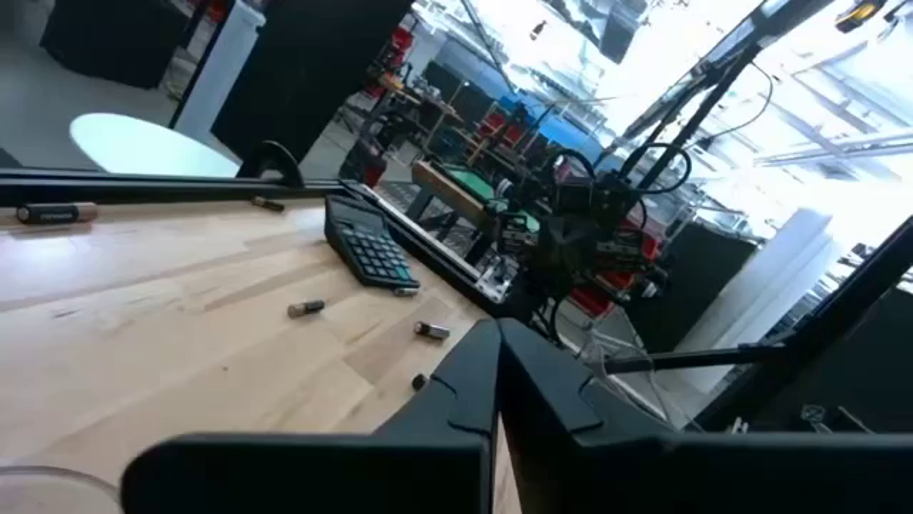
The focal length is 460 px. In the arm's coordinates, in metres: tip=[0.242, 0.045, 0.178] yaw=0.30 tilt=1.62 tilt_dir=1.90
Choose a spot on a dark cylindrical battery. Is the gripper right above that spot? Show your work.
Dark cylindrical battery: at (33, 213)
Spot straight below the gripper: below the picture
Error right in the picture ~ -0.256 m
Error up in the picture ~ 0.222 m
Picture right, in the arm's axes = (cos(yaw), sin(yaw)) = (cos(0.30), sin(0.30)) = (0.955, 0.296)
Picture up, in the arm's axes = (-sin(yaw), cos(yaw)) = (-0.296, 0.955)
Move = error right * picture right + error up * picture up = -0.256 * (0.955, 0.296) + 0.222 * (-0.296, 0.955) = (-0.310, 0.136) m
Target = tip + move = (0.242, 0.045) + (-0.310, 0.136) = (-0.068, 0.181) m
Length of the move = sqrt((-0.310)**2 + 0.136**2) = 0.339 m
Lined up (within 0.02 m)? 0.339 >= 0.02, so no
